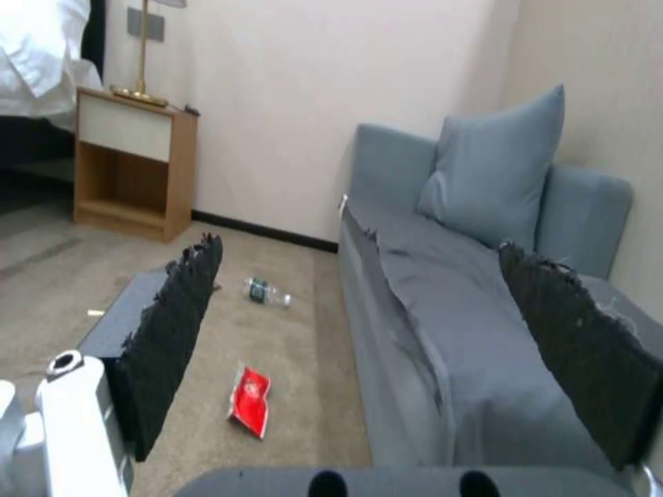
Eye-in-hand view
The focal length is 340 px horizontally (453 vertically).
What's the camera depth reading for the spot at (632, 390)? Don't use digits.

eight centimetres

what is distance of the spot at (477, 150) to the camera
Don't use digits.

one hundred forty-three centimetres

Report the depth value at the spot at (644, 34). Don't use digits.

one hundred eight centimetres

what is distance of the spot at (428, 403) to the camera
Don't use digits.

forty-eight centimetres

Say which is nearer to the lens: the spot at (444, 255) or the spot at (287, 93).

the spot at (444, 255)

How far back from the lens is the spot at (218, 205)? Don't use digits.

one hundred eighty-nine centimetres

